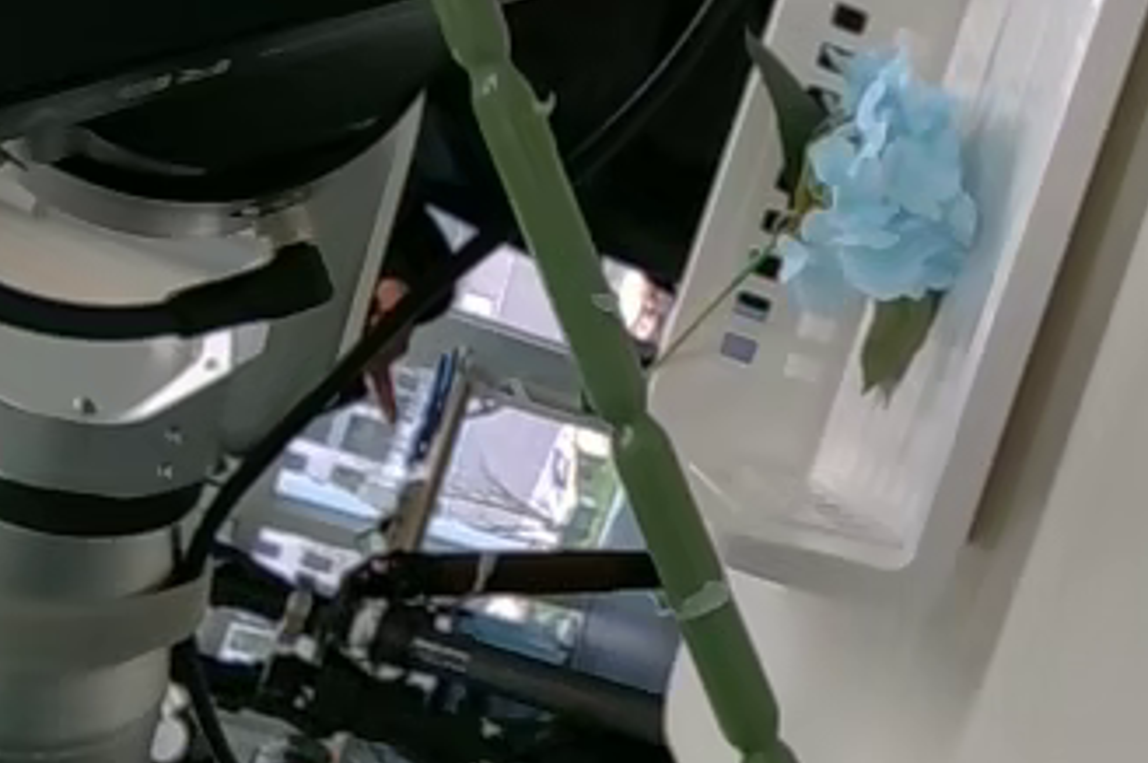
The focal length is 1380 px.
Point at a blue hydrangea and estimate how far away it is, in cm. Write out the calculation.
Location: (894, 201)
Opposite edges: (862, 295), (923, 83)
Apparent size = sqrt((923 - 862)**2 + (295 - 83)**2) = 221 px
True size ~ 11.1 cm
Depth = focal length * true size / apparent size = 1380 * 11.1 / 221 = 69.3 cm
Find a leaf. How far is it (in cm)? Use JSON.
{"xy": [894, 334], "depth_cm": 72.2}
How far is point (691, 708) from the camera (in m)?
0.933
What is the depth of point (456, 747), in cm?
118.3
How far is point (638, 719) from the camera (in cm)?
113.8
